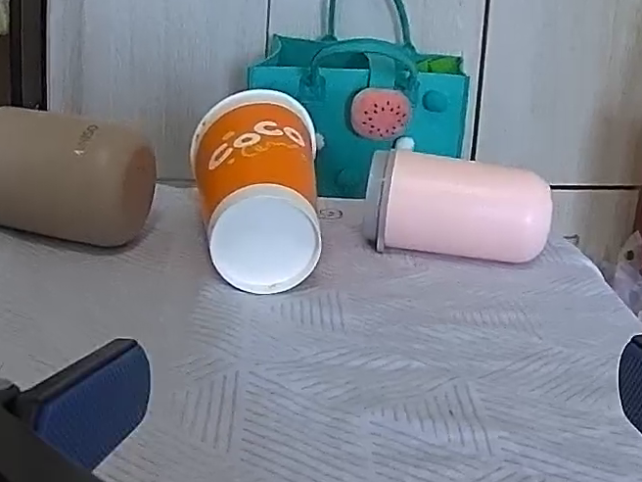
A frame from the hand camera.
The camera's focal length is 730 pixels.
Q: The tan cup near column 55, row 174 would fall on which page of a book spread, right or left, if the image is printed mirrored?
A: right
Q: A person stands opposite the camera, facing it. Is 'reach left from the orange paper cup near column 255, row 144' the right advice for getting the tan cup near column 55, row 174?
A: no
